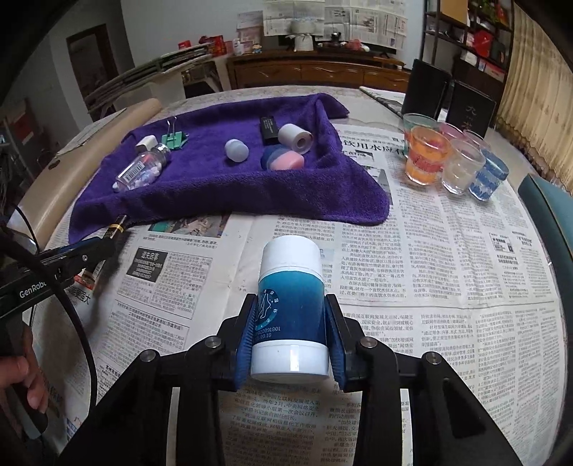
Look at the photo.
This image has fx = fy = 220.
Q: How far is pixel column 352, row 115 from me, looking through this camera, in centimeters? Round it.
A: 31 centimeters
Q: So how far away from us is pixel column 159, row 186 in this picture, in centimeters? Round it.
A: 17 centimeters
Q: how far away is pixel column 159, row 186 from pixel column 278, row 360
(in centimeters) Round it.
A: 17 centimeters
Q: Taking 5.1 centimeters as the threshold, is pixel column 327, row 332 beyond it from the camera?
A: yes
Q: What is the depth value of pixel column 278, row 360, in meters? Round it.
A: 0.08 meters
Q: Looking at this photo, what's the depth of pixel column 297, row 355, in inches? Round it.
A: 3 inches
